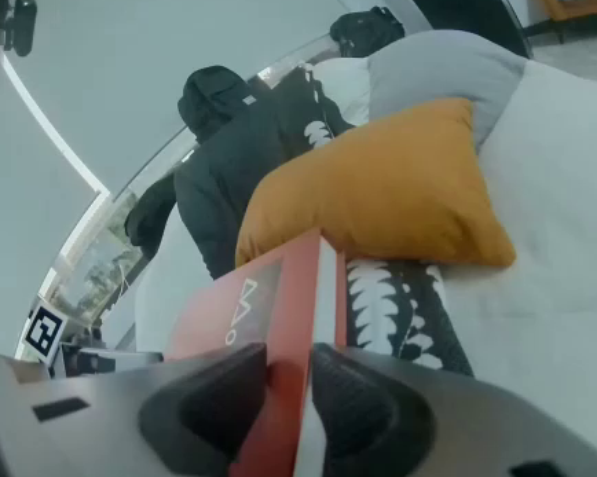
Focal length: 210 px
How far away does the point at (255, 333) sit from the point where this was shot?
4.7 in.
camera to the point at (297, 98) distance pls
15.0 in.
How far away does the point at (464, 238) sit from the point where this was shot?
4.7 in.
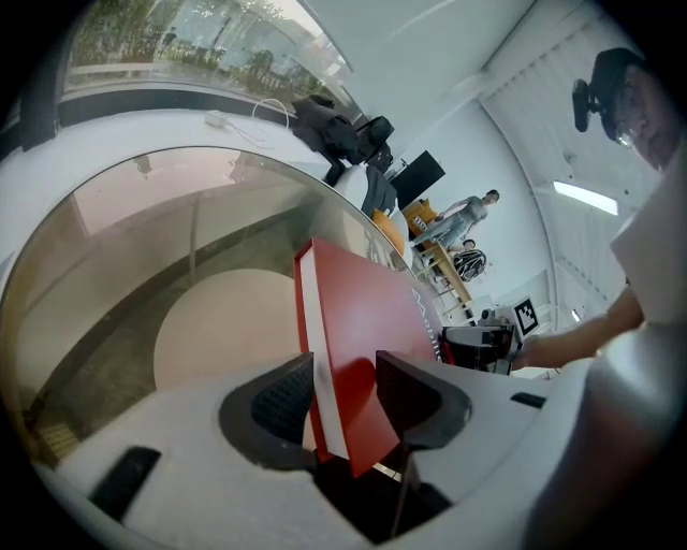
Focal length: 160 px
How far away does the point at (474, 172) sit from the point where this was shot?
86.1 in.
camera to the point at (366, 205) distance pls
34.8 in.
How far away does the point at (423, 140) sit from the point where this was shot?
75.2 in.
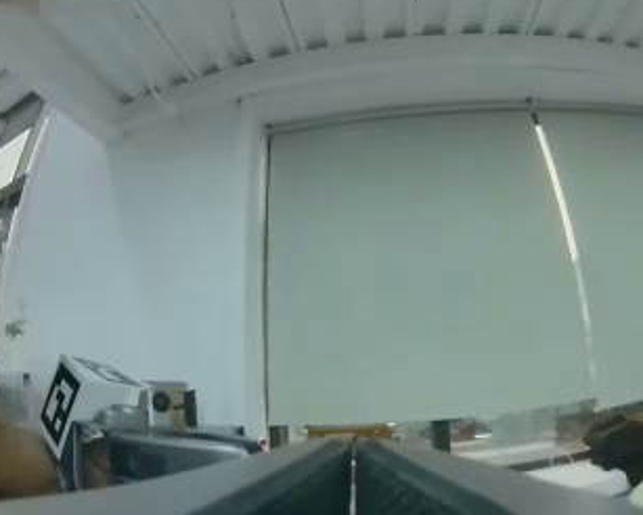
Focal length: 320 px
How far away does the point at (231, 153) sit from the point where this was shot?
71.1 in.
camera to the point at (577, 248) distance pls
55.3 in.
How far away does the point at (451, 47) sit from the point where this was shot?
63.4 in.
